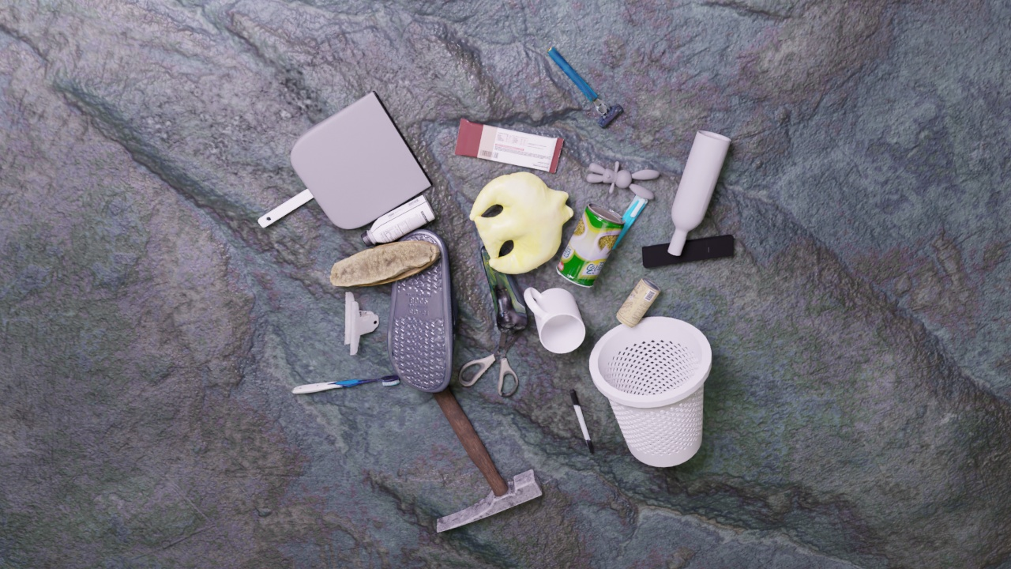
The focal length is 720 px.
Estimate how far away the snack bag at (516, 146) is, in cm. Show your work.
Opposite edges: (457, 136), (560, 155)
Actual span across the line of sight ≈ 15.8 cm
Span in the image = √((560 - 457)² + (155 - 136)²) = 105 px
Distance from the camera = focal length · actual span / span in the image = 720 · 15.8 / 105 = 108.3 cm
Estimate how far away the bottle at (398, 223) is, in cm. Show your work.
Opposite edges: (363, 241), (430, 206)
Actual span across the line of sight ≈ 11.6 cm
Span in the image = √((430 - 363)² + (241 - 206)²) = 76 px
Distance from the camera = focal length · actual span / span in the image = 720 · 11.6 / 76 = 109.9 cm
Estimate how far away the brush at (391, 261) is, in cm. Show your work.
Opposite edges: (329, 277), (439, 249)
Actual span across the line of sight ≈ 17.5 cm
Span in the image = √((439 - 329)² + (277 - 249)²) = 114 px
Distance from the camera = focal length · actual span / span in the image = 720 · 17.5 / 114 = 110.5 cm
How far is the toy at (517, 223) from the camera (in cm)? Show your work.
Opposite edges: (469, 217), (572, 217)
Actual span across the line of sight ≈ 16.0 cm
Span in the image = 572 - 469 = 103 px
Distance from the camera = focal length · actual span / span in the image = 720 · 16.0 / 103 = 111.8 cm
